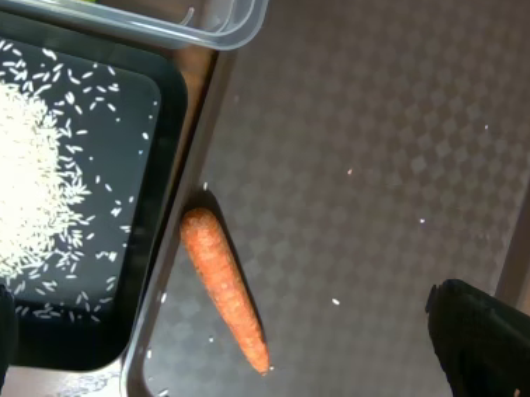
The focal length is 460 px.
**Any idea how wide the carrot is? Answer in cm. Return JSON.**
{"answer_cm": 2.2}

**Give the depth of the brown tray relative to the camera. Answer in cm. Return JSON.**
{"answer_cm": 34.1}

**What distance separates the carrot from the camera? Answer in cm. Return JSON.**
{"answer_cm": 30.0}

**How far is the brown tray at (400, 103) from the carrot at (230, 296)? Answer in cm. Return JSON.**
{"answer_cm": 18.8}

